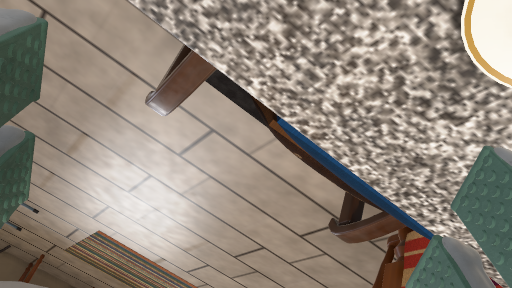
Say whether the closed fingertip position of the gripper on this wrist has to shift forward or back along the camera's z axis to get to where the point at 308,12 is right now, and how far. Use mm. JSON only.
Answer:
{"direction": "forward", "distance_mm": 262}

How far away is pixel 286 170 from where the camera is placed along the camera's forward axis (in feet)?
7.190

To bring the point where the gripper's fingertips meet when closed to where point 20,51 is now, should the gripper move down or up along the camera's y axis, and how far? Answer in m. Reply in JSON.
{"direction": "up", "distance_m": 0.026}

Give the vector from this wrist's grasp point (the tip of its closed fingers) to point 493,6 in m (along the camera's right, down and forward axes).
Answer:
(0.164, -0.101, 0.199)

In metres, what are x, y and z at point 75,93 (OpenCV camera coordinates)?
(-0.843, -0.236, 2.234)

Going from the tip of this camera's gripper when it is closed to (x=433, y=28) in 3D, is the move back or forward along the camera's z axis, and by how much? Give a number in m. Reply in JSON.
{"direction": "forward", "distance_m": 0.238}

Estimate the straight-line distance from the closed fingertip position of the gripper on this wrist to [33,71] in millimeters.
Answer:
59

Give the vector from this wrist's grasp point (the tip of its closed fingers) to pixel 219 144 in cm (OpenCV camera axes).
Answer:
(-16.6, -0.5, 206.6)

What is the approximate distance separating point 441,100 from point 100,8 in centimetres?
158.8

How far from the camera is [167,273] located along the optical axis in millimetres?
3811

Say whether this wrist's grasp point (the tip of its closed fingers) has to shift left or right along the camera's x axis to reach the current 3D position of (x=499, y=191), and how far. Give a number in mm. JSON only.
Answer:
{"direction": "right", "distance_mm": 60}

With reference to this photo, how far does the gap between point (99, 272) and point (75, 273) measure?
17.22 inches

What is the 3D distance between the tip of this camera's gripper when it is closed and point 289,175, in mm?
2097

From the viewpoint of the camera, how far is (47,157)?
9.368ft

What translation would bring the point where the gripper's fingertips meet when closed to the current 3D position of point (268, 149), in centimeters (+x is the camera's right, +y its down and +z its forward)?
(5.6, 1.7, 198.0)

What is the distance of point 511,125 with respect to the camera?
41.7cm

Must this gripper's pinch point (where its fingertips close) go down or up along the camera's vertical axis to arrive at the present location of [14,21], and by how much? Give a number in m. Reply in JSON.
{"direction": "up", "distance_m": 0.033}

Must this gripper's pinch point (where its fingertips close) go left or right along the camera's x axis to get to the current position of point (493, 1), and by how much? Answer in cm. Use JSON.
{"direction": "right", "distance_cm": 16.2}

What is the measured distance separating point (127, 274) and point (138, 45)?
9.331 feet

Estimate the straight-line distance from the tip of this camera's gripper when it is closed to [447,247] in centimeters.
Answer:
5.9
